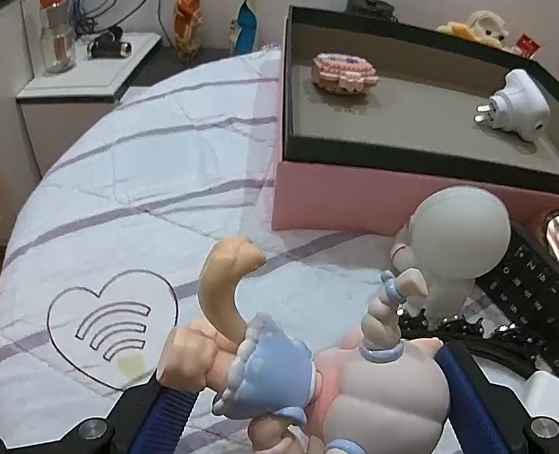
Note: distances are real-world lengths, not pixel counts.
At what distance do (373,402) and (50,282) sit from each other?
0.547 feet

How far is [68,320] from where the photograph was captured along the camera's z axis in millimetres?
166

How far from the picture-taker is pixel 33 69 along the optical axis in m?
0.903

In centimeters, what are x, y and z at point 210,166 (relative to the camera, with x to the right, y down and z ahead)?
(-4.4, -3.8, 25.1)

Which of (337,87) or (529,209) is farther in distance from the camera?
(337,87)

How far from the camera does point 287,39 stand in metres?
0.280

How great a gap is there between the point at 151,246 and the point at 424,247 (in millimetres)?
134

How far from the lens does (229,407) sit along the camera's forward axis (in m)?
0.089

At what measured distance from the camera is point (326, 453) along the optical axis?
0.084 m

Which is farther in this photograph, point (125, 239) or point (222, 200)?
point (222, 200)

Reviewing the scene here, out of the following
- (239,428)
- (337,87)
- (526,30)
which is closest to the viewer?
(239,428)

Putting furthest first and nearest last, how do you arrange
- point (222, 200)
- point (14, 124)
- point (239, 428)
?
1. point (14, 124)
2. point (222, 200)
3. point (239, 428)

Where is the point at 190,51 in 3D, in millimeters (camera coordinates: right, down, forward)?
(-263, -505, 1071)

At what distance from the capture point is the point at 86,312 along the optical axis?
6.75 inches

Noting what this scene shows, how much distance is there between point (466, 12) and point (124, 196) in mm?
1211

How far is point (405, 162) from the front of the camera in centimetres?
19.2

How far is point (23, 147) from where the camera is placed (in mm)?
941

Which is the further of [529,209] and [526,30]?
[526,30]

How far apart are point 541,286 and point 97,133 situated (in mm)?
302

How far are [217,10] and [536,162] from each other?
105.8 centimetres

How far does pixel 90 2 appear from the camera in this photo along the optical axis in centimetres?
102.7

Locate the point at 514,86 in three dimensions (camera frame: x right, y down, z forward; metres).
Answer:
(0.215, -0.134, 0.313)

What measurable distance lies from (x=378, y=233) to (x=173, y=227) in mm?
113
